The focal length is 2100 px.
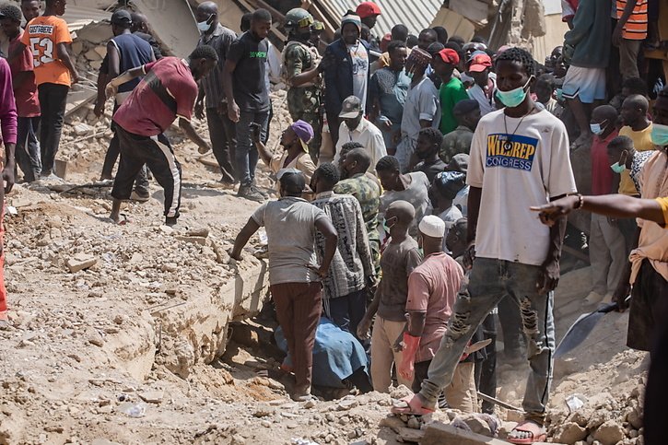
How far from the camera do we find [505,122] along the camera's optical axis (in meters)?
10.1

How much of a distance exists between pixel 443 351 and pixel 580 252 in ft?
34.5

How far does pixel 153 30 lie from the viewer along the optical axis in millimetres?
30484

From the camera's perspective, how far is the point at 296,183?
16.0 meters

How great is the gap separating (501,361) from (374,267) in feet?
5.61

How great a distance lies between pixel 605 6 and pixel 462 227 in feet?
19.3

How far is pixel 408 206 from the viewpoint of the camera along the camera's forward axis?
1502 cm

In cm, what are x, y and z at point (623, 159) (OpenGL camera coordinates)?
(231, 50, -1680)

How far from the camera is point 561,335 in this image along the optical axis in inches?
774

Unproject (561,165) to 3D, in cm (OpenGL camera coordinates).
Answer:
(107, 27, -988)

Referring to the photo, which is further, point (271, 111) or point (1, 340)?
point (271, 111)

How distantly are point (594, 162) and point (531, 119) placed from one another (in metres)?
8.46

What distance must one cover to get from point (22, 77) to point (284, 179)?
19.6ft

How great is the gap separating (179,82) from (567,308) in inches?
175

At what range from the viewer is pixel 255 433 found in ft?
37.0

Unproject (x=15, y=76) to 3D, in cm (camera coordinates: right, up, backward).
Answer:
(-322, 147, -2122)

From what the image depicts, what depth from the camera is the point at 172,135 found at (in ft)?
95.9

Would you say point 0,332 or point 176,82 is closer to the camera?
point 0,332

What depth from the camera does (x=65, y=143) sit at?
27.3 m

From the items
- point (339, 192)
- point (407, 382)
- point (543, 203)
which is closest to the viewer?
point (543, 203)

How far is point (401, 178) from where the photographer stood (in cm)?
1794

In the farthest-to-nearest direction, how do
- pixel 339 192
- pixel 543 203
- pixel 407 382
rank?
1. pixel 339 192
2. pixel 407 382
3. pixel 543 203

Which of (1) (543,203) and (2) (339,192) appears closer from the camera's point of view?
(1) (543,203)
